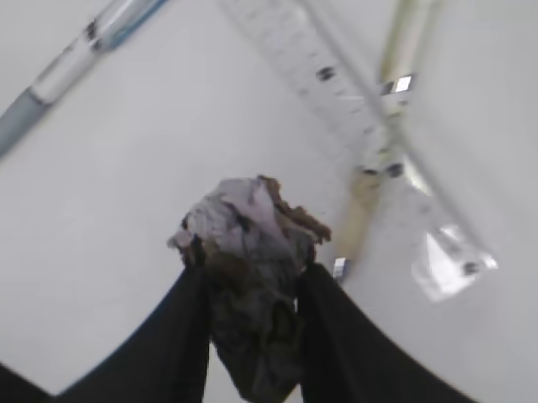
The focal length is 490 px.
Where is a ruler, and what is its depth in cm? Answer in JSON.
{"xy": [263, 2], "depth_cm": 20.5}
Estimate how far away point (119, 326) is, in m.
0.241
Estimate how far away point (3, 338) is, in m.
0.251
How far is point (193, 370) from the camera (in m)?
0.094
